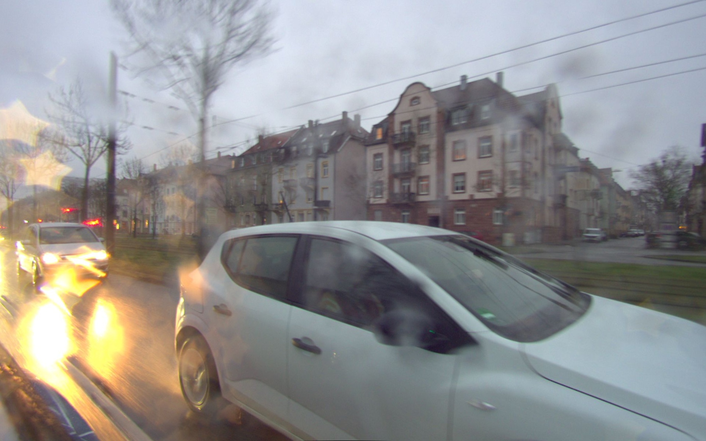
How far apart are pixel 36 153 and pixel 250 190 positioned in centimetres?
3716

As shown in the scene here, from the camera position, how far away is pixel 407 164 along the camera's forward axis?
4331 centimetres

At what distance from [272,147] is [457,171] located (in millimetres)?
20466

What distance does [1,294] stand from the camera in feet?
27.6

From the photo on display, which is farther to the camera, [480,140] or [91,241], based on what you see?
[480,140]

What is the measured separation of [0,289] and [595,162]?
1753cm

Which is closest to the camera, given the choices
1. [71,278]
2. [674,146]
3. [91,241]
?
[71,278]

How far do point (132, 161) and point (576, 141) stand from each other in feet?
152

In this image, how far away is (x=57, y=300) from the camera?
9.87 metres

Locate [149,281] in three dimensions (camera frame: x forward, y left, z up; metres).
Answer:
(9.78, 5.28, -1.61)

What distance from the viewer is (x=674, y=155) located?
98.0 feet

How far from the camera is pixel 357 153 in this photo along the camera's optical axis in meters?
54.4

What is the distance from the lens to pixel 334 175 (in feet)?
167

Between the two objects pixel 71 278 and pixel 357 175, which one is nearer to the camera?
pixel 71 278

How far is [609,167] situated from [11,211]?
1913 inches

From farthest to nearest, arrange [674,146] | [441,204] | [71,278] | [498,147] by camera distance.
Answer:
[441,204] > [498,147] > [674,146] > [71,278]

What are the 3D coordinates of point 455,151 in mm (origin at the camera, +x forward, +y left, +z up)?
(39698, -11700, 7066)

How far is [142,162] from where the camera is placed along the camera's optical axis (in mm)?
44454

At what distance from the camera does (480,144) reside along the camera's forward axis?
37.9m

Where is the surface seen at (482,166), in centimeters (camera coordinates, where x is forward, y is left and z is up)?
(3743, -1380, 527)

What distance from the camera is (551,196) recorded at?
135 ft

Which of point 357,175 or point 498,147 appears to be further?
point 357,175

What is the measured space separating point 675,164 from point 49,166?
164 ft
